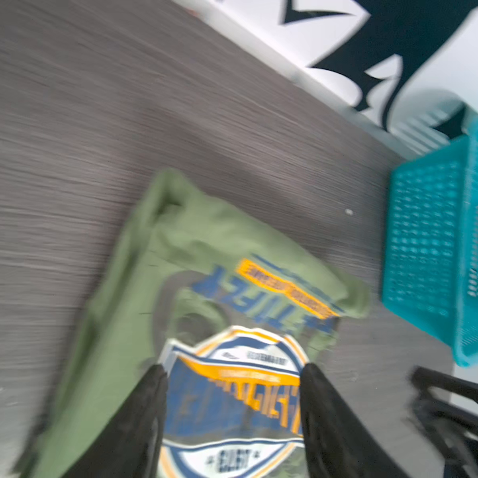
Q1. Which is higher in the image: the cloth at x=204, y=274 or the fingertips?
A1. The cloth at x=204, y=274 is higher in the image.

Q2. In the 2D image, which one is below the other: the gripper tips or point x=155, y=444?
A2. Point x=155, y=444 appears below the gripper tips in the 2D image.

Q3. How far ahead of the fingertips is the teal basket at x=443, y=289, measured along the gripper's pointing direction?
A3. 179 millimeters in the pointing direction.

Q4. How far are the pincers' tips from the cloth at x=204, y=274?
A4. 95 millimeters.

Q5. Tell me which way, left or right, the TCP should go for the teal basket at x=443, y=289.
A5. It's right for the teal basket at x=443, y=289.

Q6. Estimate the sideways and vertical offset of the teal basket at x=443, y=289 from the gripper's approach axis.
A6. It's 249 millimeters to the right and 103 millimeters down in the gripper's frame.

